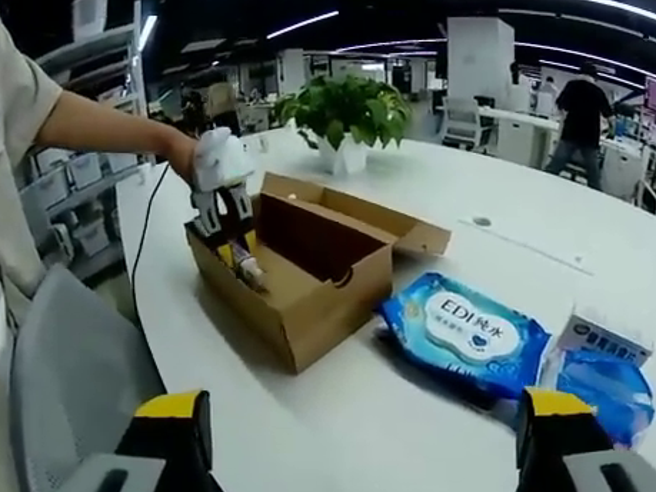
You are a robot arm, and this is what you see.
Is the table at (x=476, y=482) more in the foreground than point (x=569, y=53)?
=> Yes.
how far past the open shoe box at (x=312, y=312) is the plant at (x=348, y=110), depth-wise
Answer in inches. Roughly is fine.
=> 18 inches.
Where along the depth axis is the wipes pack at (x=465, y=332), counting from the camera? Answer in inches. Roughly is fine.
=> 11 inches.
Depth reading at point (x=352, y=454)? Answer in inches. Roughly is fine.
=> 8 inches.
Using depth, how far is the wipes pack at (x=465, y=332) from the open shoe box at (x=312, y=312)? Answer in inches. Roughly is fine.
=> 6 inches.
